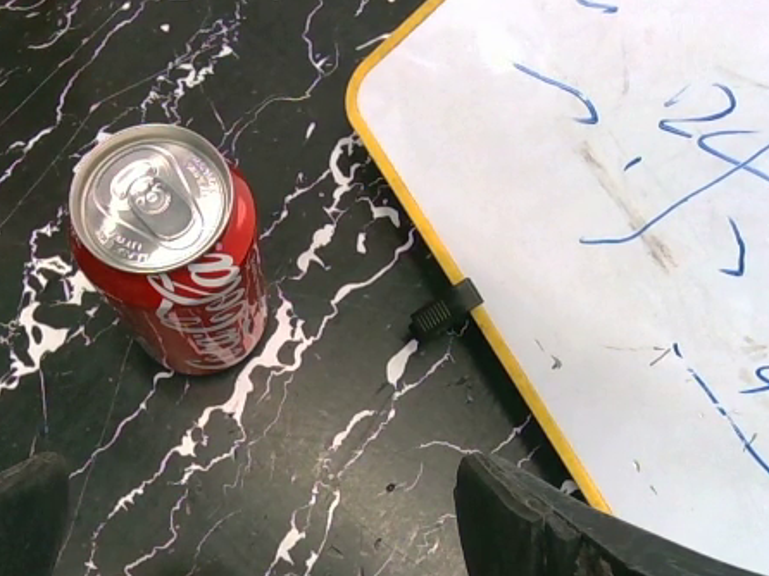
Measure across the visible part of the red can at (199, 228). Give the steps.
Physical size ≈ 6.0 cm
Opposite edges: (111, 301), (248, 189)
Apparent size = √((248 - 111)² + (301 - 189)²) = 177 px
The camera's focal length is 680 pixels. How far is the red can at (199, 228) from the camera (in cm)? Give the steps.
Depth = focal length × physical size / apparent size = 680 × 6.0 / 177 = 23.1 cm
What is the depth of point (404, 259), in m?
0.338
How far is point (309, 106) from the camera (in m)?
0.359
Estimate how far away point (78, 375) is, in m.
0.326
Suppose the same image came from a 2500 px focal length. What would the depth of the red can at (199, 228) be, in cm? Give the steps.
Depth = focal length × physical size / apparent size = 2500 × 6.0 / 177 = 84.7 cm
